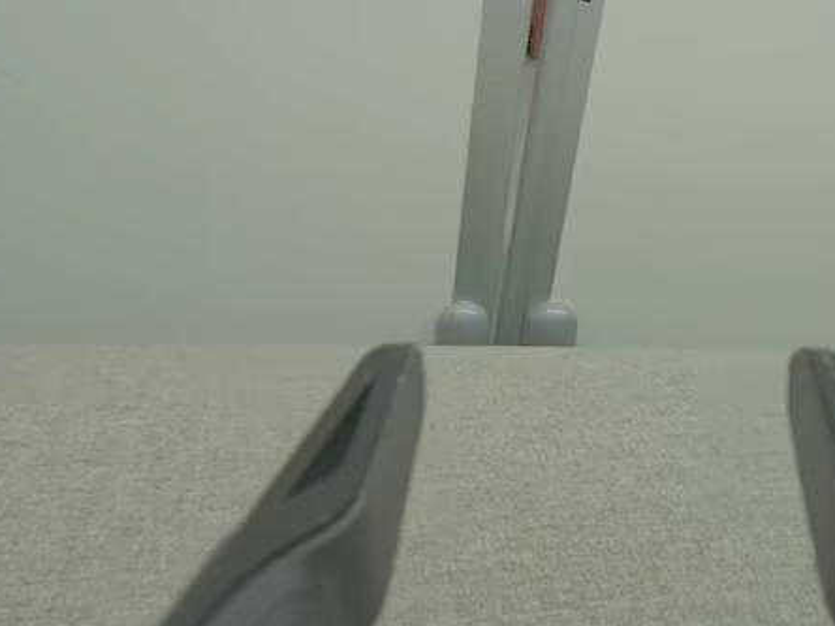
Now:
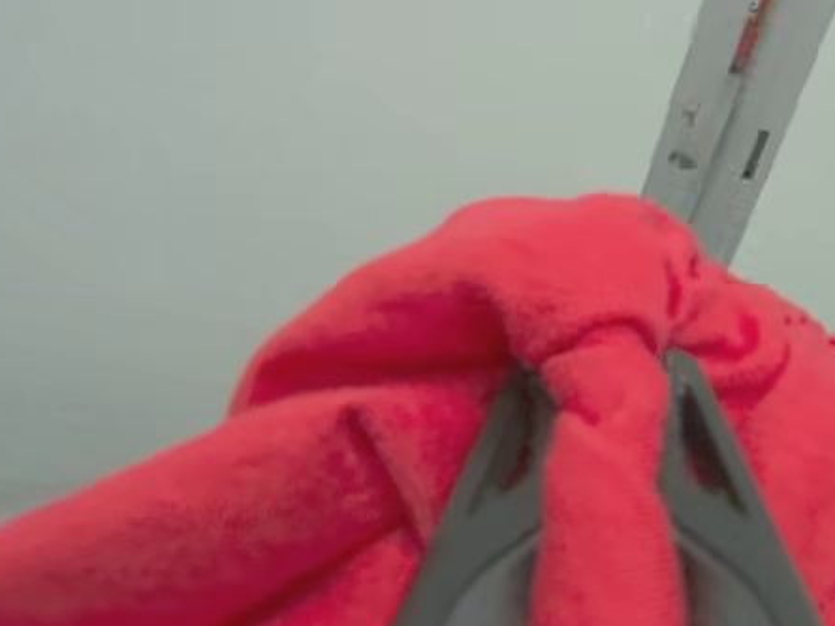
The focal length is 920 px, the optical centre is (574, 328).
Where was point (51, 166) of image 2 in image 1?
out of view
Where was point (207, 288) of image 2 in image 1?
[49, 158]
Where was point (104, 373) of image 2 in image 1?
out of view
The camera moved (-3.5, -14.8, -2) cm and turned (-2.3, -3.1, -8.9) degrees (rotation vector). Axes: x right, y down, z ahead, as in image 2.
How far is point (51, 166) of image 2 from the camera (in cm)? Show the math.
Same point in image 1: out of view, so can't triangulate
Estimated depth ≈ 53.5 cm
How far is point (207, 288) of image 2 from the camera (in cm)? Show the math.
Same point in image 1: (49, 158)
Lens distortion: small
With the camera's turn undone = (49, 158) rotated by (2.3, 3.1, 8.9) degrees = (143, 51)
Shift in y = 51 − 288 = -237 px
Pixels from centre = 51 − 328 = -277 px
Depth = (focal length × move down − pixels from centre × move ahead) / shift = (920 × (-14.8) − (-277) × (-2)) / (-237) = (-13616 − 554) / (-237) = -14170 / (-237) = 59.8 cm
